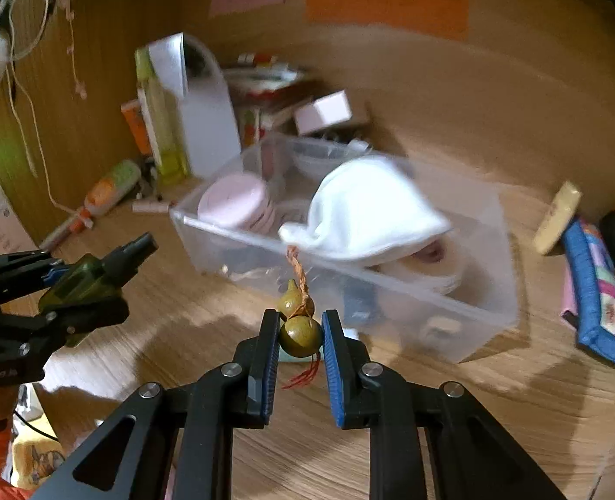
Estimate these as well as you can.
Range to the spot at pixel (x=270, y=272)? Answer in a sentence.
The spot at pixel (x=270, y=272) lies at roughly 0.19 meters from the camera.
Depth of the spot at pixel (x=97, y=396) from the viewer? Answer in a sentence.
The spot at pixel (x=97, y=396) lies at roughly 0.15 meters from the camera.
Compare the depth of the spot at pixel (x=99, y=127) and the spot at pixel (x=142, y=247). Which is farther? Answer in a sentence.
Ranking the spot at pixel (x=99, y=127) and the spot at pixel (x=142, y=247) by depth, the farther comes out as the spot at pixel (x=99, y=127).
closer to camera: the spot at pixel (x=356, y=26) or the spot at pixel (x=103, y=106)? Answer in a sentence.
When the spot at pixel (x=356, y=26) and the spot at pixel (x=103, y=106) are compared by distance to the camera, the closer is the spot at pixel (x=356, y=26).
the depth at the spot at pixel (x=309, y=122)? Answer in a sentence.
Seen from the camera, the spot at pixel (x=309, y=122) lies at a depth of 0.29 meters.
